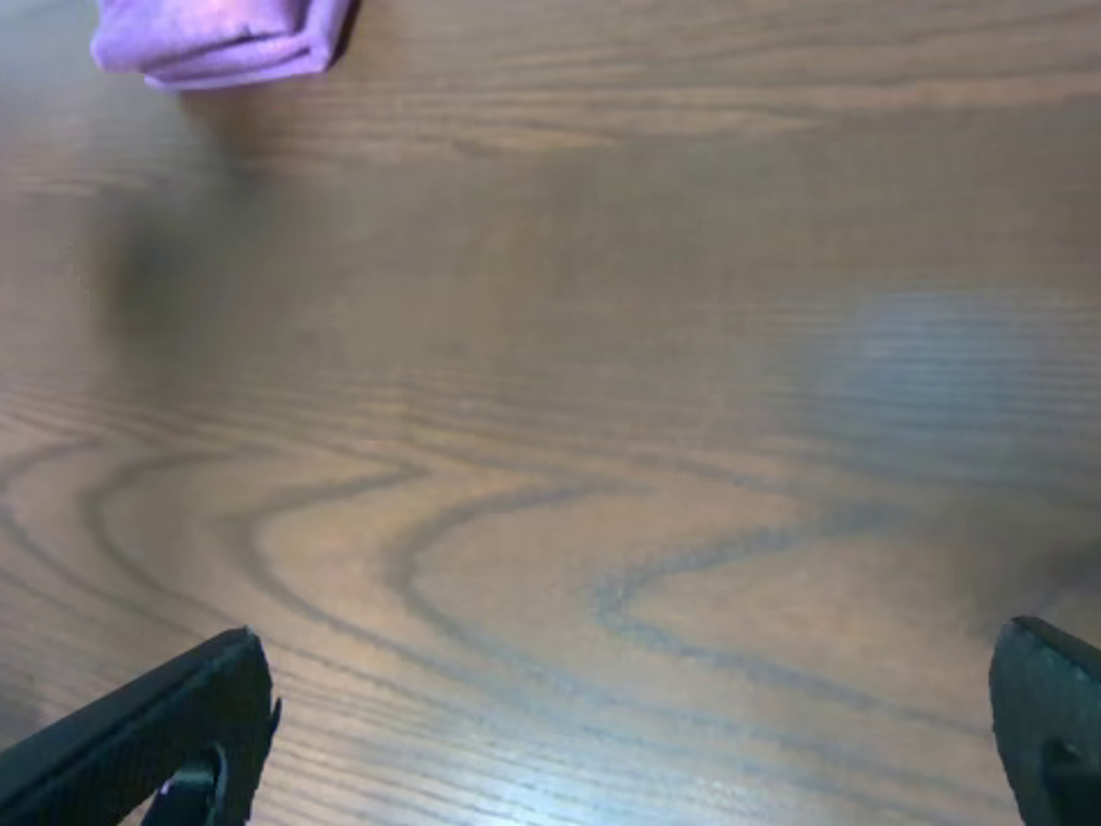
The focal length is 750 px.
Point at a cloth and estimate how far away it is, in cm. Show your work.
Pixel: (205, 44)
Edge pixels: (92, 44), (336, 44)
Apparent size = 336 - 92 = 244 px
Physical size: about 16.7 cm
Depth = focal length * physical size / apparent size = 750 * 16.7 / 244 = 51.3 cm
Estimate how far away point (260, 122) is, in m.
0.49
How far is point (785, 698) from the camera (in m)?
0.25
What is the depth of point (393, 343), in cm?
37.2
